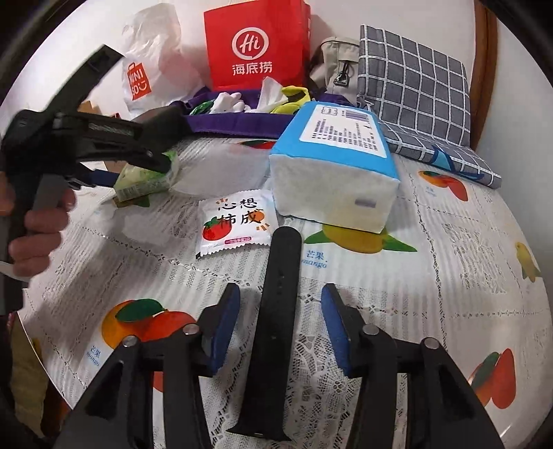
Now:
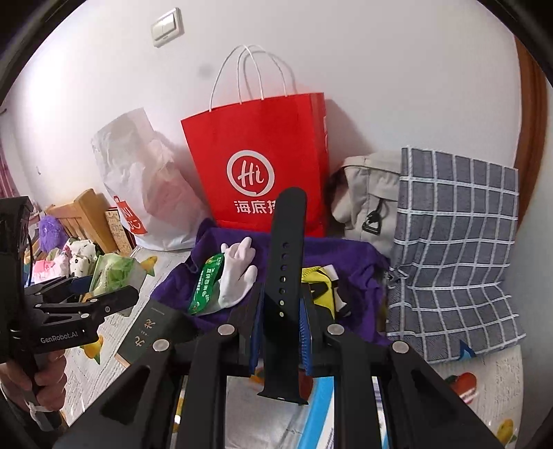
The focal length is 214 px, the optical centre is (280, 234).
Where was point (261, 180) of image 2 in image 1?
[258, 47]
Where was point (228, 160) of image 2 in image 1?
[234, 35]
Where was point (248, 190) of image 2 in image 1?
[246, 55]
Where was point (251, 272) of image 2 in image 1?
[239, 105]
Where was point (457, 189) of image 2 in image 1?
[404, 54]
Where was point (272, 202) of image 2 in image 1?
[263, 63]
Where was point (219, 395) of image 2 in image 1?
on the gripper
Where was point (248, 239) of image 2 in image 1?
[239, 93]
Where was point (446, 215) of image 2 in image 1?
[397, 65]
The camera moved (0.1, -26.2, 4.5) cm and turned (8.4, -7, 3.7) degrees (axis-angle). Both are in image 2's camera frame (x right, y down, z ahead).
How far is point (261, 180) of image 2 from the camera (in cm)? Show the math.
Same point in image 1: (258, 47)
Lens distortion: too large to triangulate
Estimated depth ≈ 34.2 cm
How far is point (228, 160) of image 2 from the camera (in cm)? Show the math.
Same point in image 1: (234, 35)
Lens distortion: too large to triangulate
Estimated depth ≈ 33.2 cm
